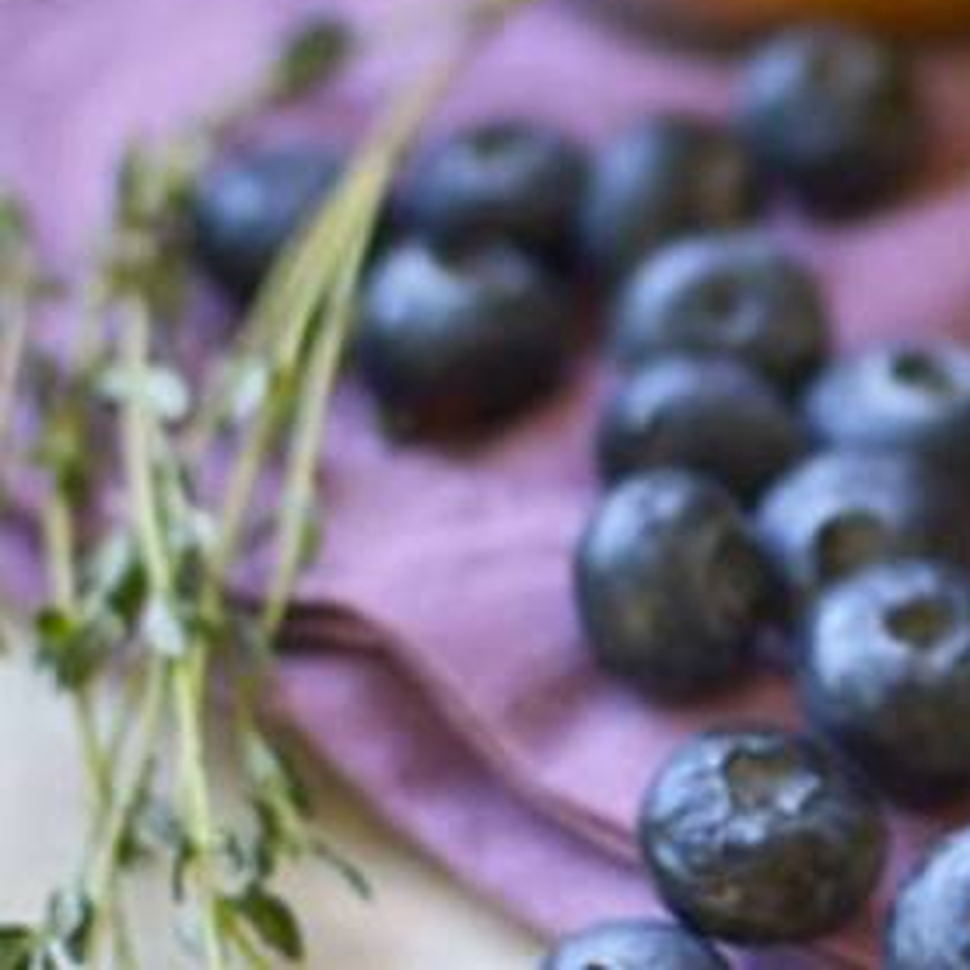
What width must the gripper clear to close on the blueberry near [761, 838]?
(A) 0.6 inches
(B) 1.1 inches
A

